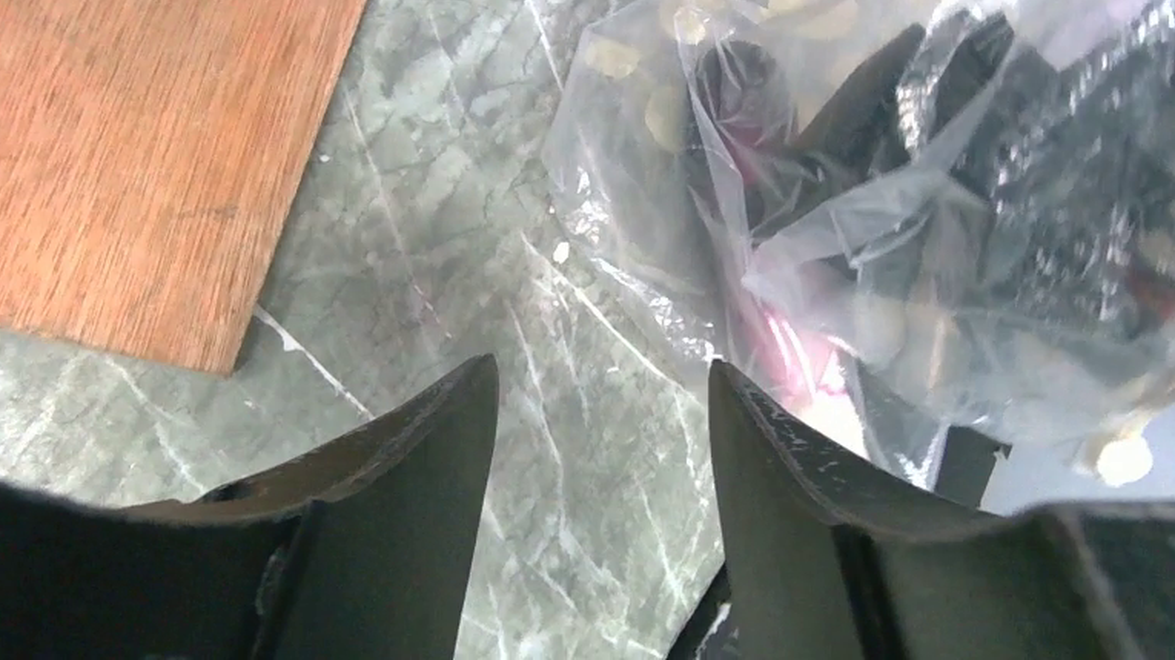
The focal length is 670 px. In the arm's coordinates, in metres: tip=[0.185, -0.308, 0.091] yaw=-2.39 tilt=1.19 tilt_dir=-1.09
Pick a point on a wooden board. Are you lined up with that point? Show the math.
Wooden board: at (168, 31)
Where the gripper would land if it went straight down: (473, 393)
Error right in the image ≈ -0.094 m
Error up in the image ≈ 0.085 m
Image right, in the arm's axes = (cos(yaw), sin(yaw)) = (cos(-2.39), sin(-2.39)) = (-0.731, -0.683)
Image up, in the arm's axes = (-sin(yaw), cos(yaw)) = (0.683, -0.731)
Move = error right × image right + error up × image up = -0.094 × (-0.731, -0.683) + 0.085 × (0.683, -0.731) = (0.127, 0.002) m
Goal = tip + move = (0.185, -0.308) + (0.127, 0.002) = (0.312, -0.306) m
Length of the move = √(0.127² + 0.002²) = 0.127 m
Lined up (within 0.02 m)? 0.127 ≥ 0.02, so no
